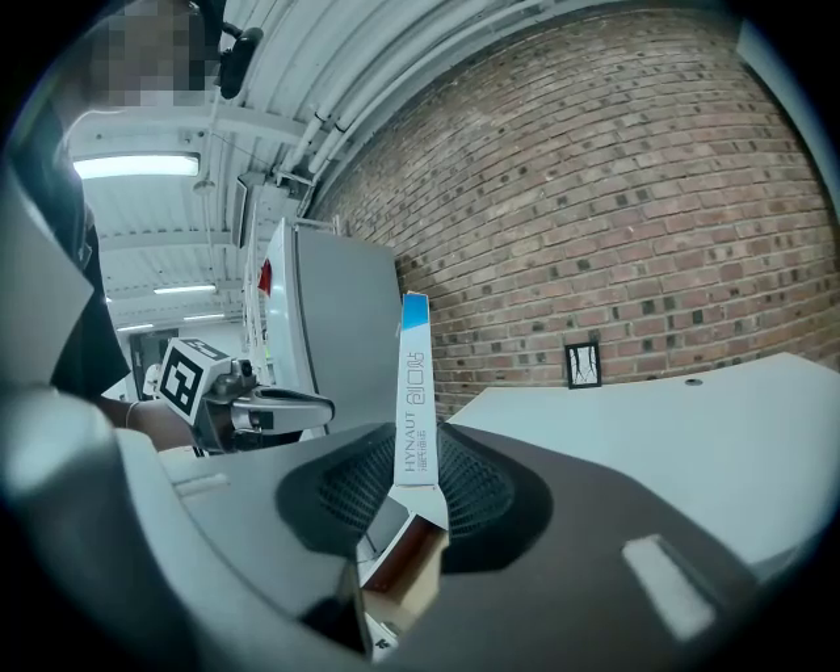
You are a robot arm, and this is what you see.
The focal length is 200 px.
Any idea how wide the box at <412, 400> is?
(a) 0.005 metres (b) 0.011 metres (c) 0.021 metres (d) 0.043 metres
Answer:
c
